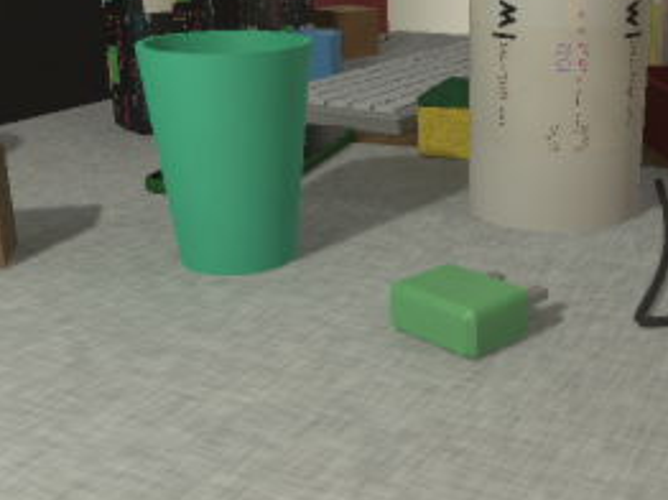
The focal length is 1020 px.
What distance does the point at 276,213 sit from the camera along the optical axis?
0.442 m

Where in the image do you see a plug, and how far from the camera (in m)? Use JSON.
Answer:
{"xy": [462, 309], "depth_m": 0.353}

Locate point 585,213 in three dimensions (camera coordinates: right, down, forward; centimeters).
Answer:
(12.1, -1.8, 48.3)

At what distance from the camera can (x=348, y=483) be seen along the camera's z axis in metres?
0.287

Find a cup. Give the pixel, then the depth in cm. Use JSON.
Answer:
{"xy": [230, 144], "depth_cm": 42.1}

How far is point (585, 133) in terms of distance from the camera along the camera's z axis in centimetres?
47.0

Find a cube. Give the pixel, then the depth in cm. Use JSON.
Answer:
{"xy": [353, 29], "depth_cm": 100.0}

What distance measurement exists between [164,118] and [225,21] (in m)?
0.904

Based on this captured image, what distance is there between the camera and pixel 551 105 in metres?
0.467

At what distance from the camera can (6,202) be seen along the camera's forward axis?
47.7 cm

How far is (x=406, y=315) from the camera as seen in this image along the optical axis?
0.374 m

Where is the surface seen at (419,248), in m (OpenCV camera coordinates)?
(0.040, -0.001, 0.471)

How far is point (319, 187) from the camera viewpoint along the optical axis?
57.5 cm

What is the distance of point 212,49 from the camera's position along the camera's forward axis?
1.547 ft
